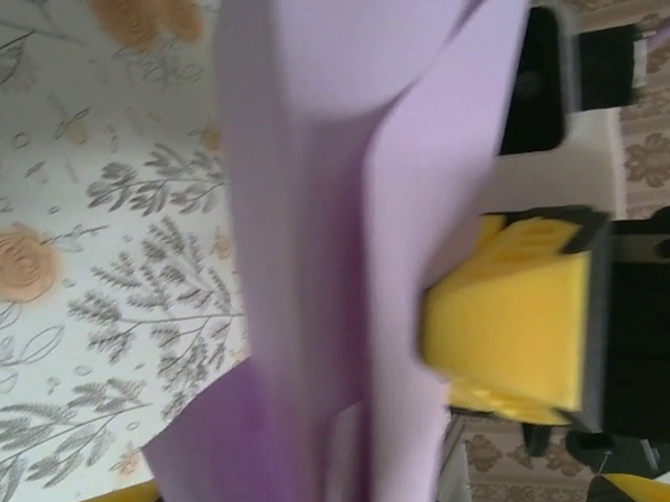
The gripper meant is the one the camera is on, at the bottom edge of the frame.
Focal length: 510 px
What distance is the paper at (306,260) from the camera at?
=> The distance from the camera to the paper at (306,260) is 8.1 centimetres.
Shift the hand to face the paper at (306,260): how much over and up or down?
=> The gripper is lined up with the paper at (306,260) once it moves 1.4 centimetres left and 4.4 centimetres up.
